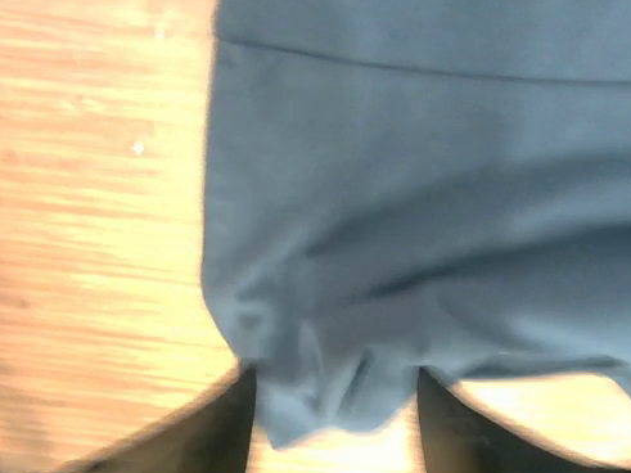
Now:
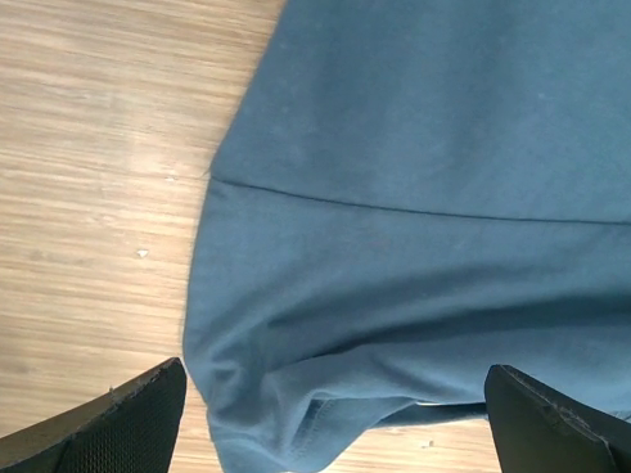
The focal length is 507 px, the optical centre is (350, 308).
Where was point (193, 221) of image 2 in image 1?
[195, 101]
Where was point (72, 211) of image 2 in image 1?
[42, 94]
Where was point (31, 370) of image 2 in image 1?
[33, 305]
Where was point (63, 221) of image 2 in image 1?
[34, 109]
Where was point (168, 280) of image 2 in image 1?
[173, 187]
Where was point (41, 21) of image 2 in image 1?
out of view
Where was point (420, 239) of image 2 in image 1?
[517, 120]
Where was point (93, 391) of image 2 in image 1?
[104, 329]
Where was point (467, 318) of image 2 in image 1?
[579, 238]
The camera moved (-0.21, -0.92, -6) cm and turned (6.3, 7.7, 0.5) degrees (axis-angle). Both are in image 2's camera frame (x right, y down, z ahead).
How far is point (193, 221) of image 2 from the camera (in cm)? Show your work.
Match in image 1: (195, 101)
Lens distortion: small
Corrected for the turn = (195, 101) rotated by (-6.3, -7.7, -0.5) degrees = (123, 156)
Shift in x = 123 - 193 = -70 px
Pixels from centre = 123 - 350 = -227 px
Depth = (focal length * move right - pixels from centre * move ahead) / shift = (507 * (-0.21) - (-227) * (-6)) / (-70) = (-106.47 - 1362) / (-70) = -1468.47 / (-70) = 21.0 cm
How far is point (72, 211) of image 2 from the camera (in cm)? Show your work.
Match in image 1: (42, 94)
Lens distortion: small
Corrected for the turn = (42, 94) rotated by (-6.3, -7.7, -0.5) degrees = (-46, 143)
Shift in x = -46 - 72 = -118 px
Pixels from centre = -46 - 350 = -396 px
Depth = (focal length * move right - pixels from centre * move ahead) / shift = (507 * (-0.21) - (-396) * (-6)) / (-118) = (-106.47 - 2376) / (-118) = -2482.47 / (-118) = 21.0 cm
